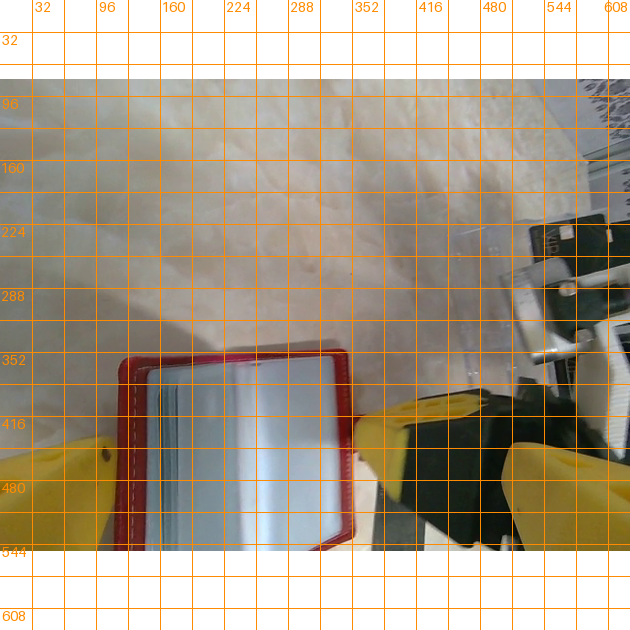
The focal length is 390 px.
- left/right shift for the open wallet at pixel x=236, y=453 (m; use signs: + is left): +0.033
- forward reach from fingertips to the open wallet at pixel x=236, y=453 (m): 0.056
